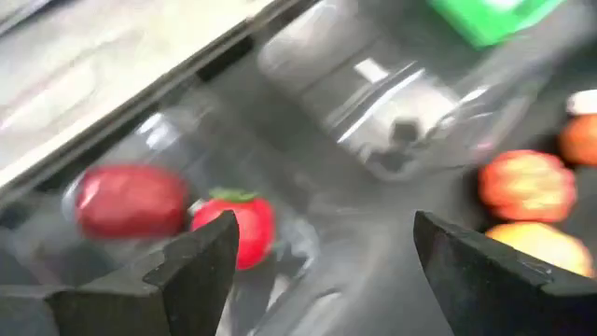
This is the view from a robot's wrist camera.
Prompt: Putting the red fruit located at (131, 197) and the red toy tomato located at (527, 189) in a lunchbox without changing their sideways order in the image, on which side does the red toy tomato located at (527, 189) end up: left or right?
Response: right

Prompt: Printed on a clear overhead transparency and flipped over, which side of the red toy tomato located at (527, 189) would the red fruit located at (131, 197) show up on, left or right?
Response: right

